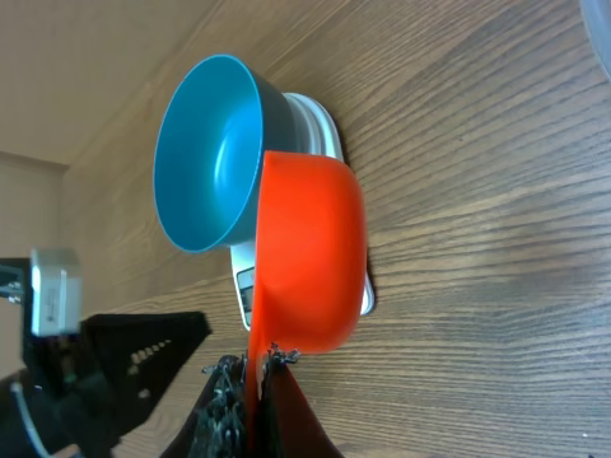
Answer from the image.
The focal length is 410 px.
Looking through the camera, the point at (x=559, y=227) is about 0.255 m away.
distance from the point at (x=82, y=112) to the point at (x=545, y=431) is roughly 0.813 m
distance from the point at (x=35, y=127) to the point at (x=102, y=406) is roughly 0.740 m
